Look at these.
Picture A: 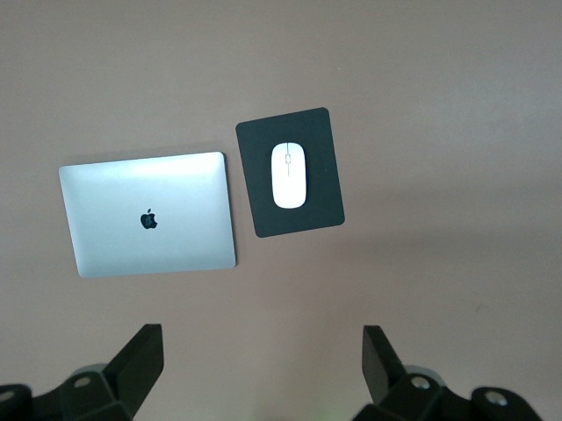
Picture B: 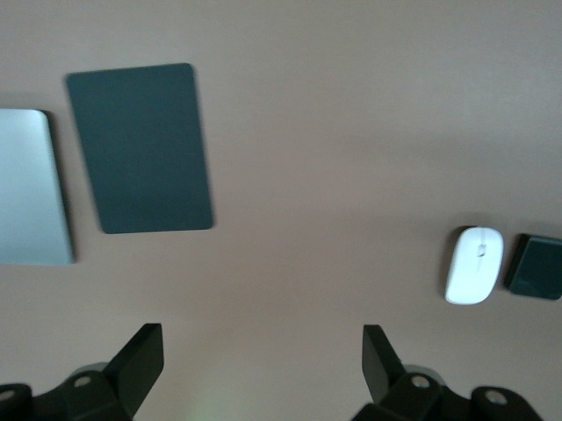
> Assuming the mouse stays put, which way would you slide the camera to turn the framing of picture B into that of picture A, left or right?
Right.
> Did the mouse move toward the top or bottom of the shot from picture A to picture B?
Bottom.
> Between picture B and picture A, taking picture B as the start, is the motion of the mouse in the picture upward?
Yes.
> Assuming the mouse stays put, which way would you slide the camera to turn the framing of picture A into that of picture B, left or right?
Left.
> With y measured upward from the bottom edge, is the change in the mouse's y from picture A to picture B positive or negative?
Negative.
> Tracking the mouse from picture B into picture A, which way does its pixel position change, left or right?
Left.
